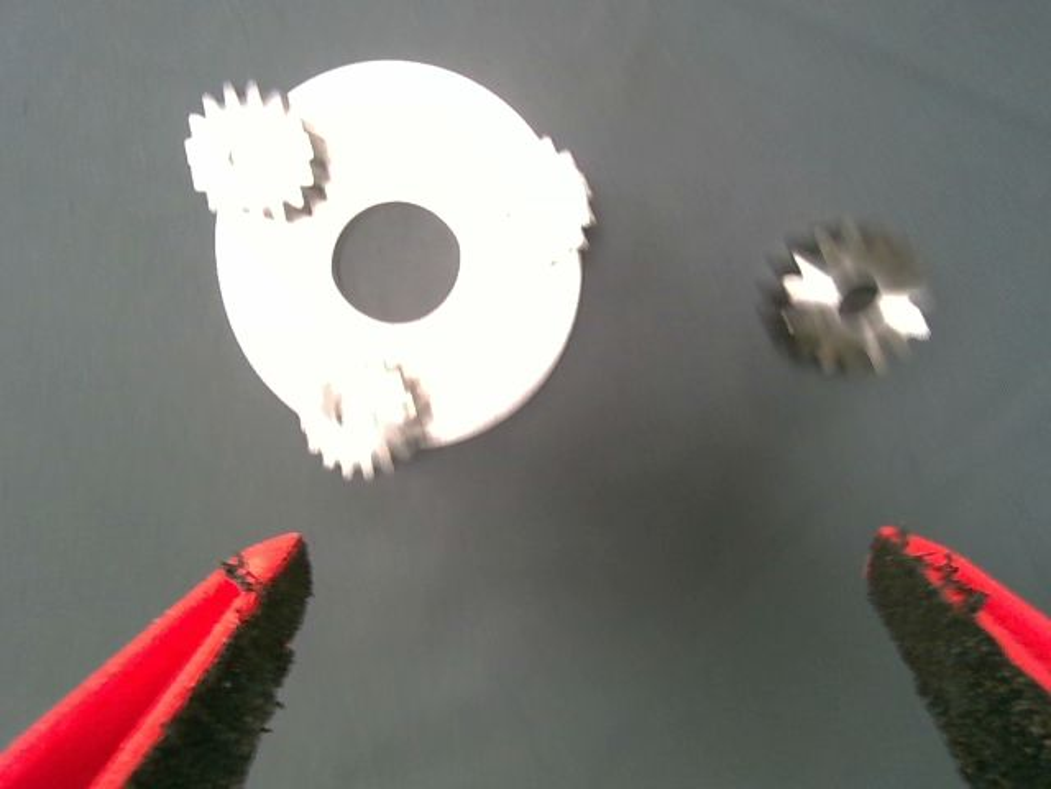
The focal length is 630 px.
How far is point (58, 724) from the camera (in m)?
0.063
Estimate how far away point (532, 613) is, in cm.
27.1
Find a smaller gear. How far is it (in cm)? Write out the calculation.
Position in the image: (253, 156)
Edge pixels: (186, 150), (319, 150)
Size in pixels = 319 - 186 = 133 px
Physical size ≈ 4.3 cm
Distance = focal length × physical size / size in pixels = 630 × 4.3 / 133 = 20.4 cm
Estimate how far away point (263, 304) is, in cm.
24.1
